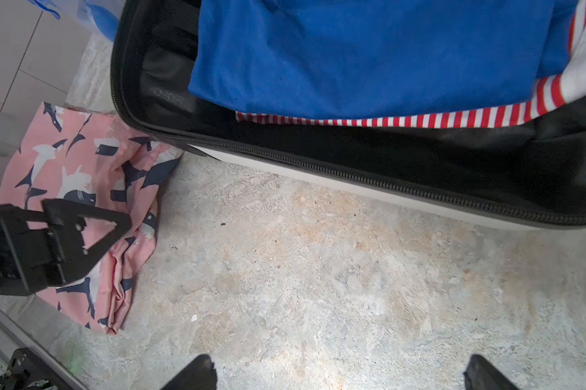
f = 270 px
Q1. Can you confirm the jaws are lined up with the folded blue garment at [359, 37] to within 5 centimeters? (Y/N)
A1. N.

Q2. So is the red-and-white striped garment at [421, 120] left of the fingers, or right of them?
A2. Right.

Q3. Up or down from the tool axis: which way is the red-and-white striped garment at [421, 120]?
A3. Up.

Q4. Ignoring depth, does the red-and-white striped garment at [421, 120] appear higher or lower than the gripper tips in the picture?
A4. Higher.

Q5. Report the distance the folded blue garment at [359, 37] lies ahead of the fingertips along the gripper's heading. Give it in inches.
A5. 7.8 inches.

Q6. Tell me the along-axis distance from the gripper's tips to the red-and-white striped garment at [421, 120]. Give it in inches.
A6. 6.4 inches.

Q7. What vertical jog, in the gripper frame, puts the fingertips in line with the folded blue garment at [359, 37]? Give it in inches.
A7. Up by 4.2 inches.

